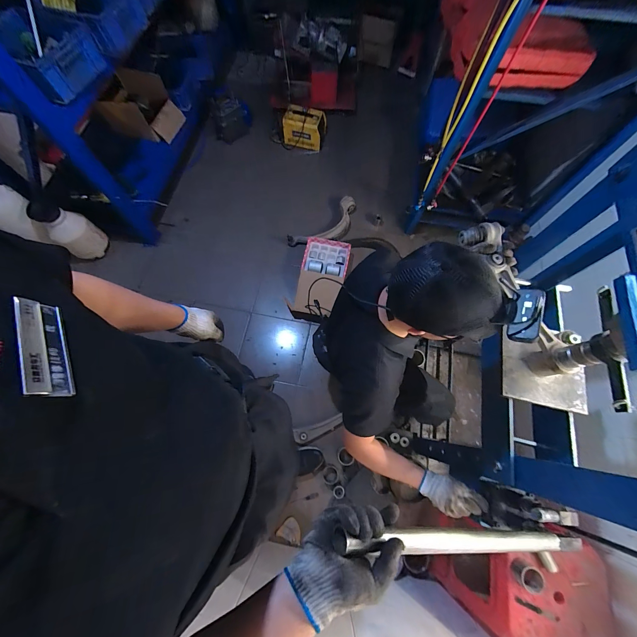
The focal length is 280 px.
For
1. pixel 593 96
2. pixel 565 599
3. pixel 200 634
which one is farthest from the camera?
pixel 593 96

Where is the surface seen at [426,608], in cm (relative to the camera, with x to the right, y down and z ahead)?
(34.1, 91.5, 87.8)

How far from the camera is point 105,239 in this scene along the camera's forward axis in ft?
5.015

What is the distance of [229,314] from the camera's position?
1.450 metres

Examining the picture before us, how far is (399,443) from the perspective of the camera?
115.7 centimetres

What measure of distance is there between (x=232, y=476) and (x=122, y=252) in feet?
5.679

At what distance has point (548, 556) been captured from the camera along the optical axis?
719 mm

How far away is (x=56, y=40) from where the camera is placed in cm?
101.1

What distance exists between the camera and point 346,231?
153.9cm

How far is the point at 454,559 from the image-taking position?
925 mm

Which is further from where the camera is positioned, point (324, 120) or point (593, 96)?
point (324, 120)

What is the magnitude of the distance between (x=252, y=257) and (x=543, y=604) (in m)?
1.652

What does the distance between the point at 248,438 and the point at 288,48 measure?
83.58 inches

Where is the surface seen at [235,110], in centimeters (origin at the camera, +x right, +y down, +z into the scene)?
(-49.1, -123.1, 165.0)

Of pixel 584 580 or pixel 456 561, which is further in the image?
pixel 456 561

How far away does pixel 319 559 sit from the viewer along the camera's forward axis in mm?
342

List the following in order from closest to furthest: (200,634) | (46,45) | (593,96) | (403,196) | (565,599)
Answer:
(200,634) < (565,599) < (593,96) < (46,45) < (403,196)

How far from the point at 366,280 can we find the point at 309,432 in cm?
77.4

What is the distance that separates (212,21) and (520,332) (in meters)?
2.348

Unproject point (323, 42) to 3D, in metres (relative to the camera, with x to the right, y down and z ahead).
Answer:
(0.031, -1.629, 1.645)

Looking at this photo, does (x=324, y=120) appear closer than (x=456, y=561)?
No

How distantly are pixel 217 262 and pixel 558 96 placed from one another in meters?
1.568

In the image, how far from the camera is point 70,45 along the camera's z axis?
39.94 inches
